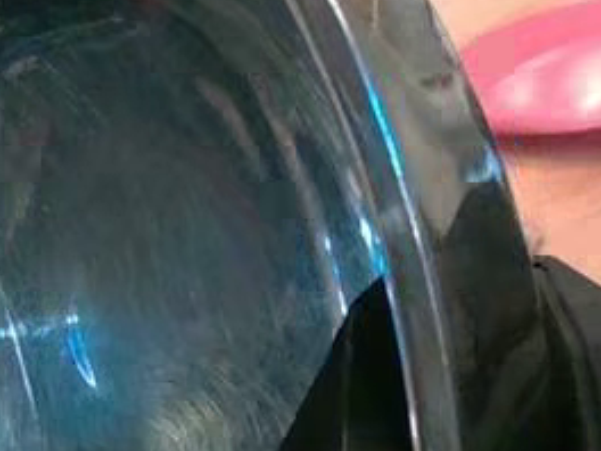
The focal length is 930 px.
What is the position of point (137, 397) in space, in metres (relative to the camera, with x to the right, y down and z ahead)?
(-0.024, 0.025, 0.139)

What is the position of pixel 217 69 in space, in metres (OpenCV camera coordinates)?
(-0.010, -0.020, 0.115)

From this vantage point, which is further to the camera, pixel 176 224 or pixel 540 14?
pixel 540 14

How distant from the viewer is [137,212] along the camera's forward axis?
13.3 centimetres

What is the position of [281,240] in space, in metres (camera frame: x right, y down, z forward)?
(-0.002, 0.002, 0.116)

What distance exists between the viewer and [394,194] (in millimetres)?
68

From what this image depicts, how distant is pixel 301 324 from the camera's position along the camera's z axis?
116 millimetres

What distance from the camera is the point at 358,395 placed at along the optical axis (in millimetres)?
73

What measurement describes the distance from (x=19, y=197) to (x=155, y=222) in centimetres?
2.9

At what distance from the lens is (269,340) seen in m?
0.121

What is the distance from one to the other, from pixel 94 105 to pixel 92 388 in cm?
4.3

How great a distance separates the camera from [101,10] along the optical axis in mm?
128

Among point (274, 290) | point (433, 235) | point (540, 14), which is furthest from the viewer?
point (540, 14)

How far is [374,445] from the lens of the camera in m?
0.071

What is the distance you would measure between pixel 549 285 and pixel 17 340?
0.317 ft

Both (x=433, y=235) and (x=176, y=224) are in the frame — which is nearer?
(x=433, y=235)

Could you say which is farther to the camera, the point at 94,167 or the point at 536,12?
the point at 536,12

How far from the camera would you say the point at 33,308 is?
150 millimetres

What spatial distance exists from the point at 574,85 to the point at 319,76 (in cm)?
52.6

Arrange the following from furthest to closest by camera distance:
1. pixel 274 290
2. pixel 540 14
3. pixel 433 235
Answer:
pixel 540 14, pixel 274 290, pixel 433 235

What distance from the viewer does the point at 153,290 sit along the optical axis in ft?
0.439

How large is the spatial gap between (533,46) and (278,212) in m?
0.530
